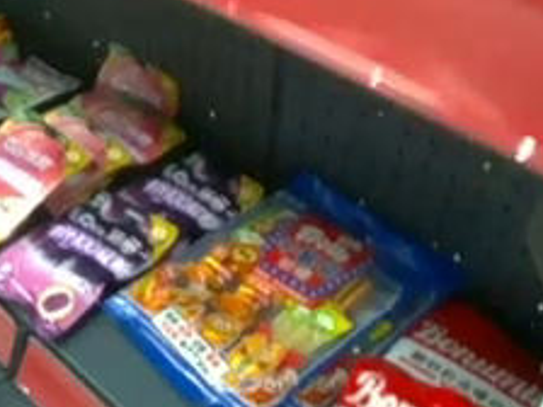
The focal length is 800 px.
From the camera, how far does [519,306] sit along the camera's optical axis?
660 millimetres

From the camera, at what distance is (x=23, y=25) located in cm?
98.8

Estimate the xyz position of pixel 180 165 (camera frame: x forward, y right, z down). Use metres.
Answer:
(0.779, -0.090, -0.036)

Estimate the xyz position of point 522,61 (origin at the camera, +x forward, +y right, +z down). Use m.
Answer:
(0.197, 0.057, -0.033)

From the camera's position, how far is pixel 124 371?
1.955 feet

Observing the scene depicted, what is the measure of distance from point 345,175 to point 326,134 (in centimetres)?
4.1

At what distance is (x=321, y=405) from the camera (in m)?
0.58

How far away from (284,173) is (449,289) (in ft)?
0.63

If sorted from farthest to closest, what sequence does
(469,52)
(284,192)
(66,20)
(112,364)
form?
(66,20) > (284,192) > (112,364) > (469,52)

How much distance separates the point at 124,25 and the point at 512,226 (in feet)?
1.47

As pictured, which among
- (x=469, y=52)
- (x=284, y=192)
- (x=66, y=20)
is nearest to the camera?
(x=469, y=52)

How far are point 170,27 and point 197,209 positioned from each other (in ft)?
0.64

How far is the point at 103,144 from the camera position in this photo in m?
0.78

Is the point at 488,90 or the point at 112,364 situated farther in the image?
the point at 112,364

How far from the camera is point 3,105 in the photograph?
33.63 inches

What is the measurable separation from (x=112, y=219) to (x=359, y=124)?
0.762 feet

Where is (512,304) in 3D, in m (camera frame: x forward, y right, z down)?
(0.666, 0.189, 0.081)

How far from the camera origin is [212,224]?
0.71 m

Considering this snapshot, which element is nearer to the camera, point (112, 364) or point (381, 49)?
point (381, 49)

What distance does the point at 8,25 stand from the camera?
3.255 ft

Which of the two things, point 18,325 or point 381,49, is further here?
point 18,325

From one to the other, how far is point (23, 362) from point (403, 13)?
514mm

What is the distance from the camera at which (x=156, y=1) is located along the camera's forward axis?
0.79m
